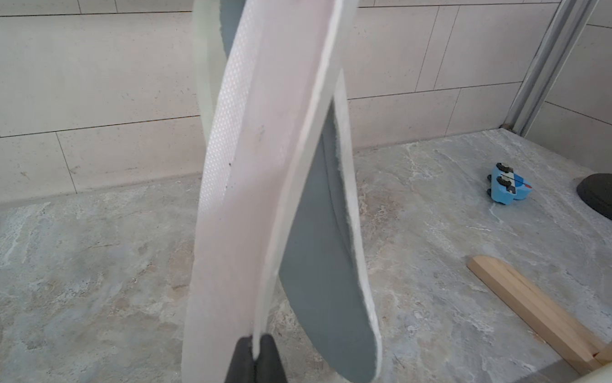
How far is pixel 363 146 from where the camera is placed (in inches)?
21.68

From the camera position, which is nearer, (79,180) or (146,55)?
(146,55)

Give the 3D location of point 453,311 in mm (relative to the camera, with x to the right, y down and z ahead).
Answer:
(125, 97, 299)

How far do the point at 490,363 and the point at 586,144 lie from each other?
20.46 inches

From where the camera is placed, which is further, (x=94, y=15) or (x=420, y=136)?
(x=420, y=136)

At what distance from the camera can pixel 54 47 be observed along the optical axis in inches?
11.20

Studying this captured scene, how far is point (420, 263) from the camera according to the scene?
1.105 ft

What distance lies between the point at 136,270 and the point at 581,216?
1.728ft

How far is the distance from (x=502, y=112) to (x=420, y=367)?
552 millimetres

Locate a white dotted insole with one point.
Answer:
(247, 169)

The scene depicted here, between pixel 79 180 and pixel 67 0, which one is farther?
pixel 79 180

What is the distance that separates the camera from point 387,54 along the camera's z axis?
0.476m

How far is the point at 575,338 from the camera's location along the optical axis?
0.287 metres

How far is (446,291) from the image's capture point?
314 mm

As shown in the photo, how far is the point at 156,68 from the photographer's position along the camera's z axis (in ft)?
1.119

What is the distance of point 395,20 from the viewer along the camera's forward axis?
452 mm

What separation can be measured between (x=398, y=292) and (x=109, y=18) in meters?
0.397

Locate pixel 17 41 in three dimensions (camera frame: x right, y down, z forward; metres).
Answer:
(-0.302, -0.148, 0.268)
